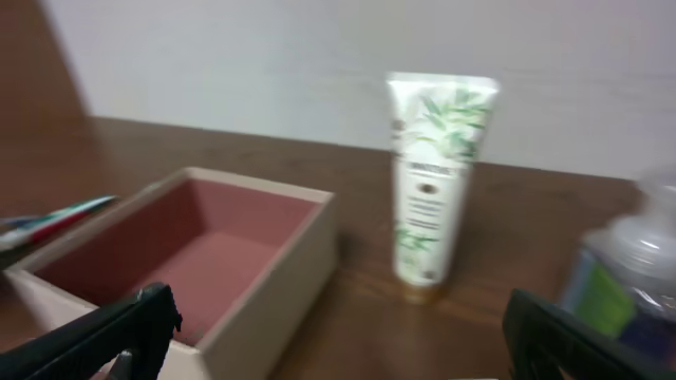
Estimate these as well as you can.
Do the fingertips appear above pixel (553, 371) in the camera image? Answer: yes
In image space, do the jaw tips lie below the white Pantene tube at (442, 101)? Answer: yes
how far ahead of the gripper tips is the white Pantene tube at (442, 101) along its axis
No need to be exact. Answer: approx. 182 millimetres
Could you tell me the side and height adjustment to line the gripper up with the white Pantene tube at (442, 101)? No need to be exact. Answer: right by 77 millimetres, then up by 25 millimetres
